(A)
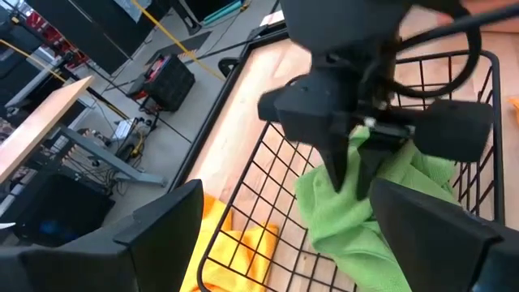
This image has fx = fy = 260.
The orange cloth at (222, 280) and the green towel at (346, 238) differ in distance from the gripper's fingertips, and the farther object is the orange cloth.
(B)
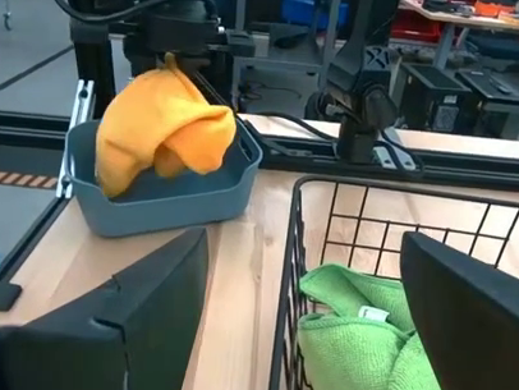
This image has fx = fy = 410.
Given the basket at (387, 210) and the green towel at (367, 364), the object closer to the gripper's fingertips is the green towel.
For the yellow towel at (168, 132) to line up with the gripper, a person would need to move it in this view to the right.
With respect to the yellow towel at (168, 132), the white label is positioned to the right in the frame.
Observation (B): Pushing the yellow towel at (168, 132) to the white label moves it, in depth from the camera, closer
